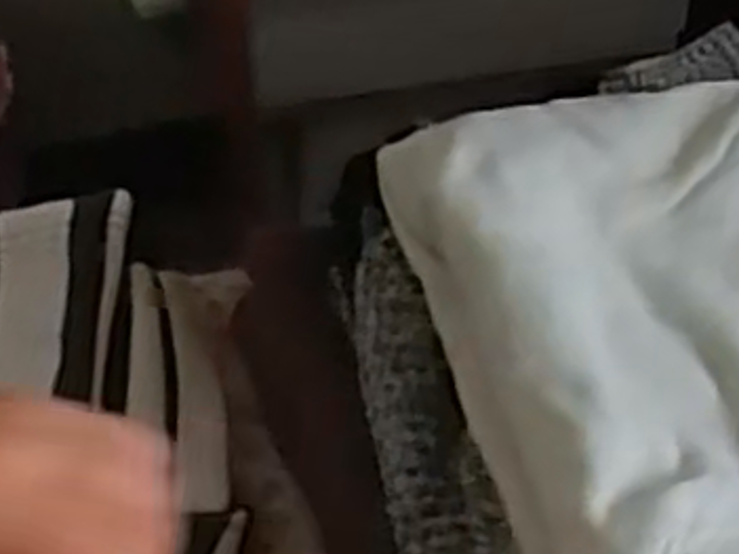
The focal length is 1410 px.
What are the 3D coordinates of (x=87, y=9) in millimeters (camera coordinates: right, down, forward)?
(-229, -217, 1141)

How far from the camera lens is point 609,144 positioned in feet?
1.74

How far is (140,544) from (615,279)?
8.57 inches

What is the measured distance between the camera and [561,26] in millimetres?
1042

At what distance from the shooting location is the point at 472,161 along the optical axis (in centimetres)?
51.7

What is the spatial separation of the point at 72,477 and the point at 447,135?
220 millimetres

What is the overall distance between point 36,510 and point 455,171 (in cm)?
22.2

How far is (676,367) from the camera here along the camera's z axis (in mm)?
503

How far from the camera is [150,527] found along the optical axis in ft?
1.20

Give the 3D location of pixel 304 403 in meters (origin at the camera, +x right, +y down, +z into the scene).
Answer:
(-0.027, 0.053, 0.592)

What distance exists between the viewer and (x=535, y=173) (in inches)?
20.38

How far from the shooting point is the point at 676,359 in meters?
0.51

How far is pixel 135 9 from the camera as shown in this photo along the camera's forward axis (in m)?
1.14

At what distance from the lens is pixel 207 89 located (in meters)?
1.21

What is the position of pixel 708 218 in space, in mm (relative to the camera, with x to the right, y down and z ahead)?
(125, -22, 525)

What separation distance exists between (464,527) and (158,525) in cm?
16.0
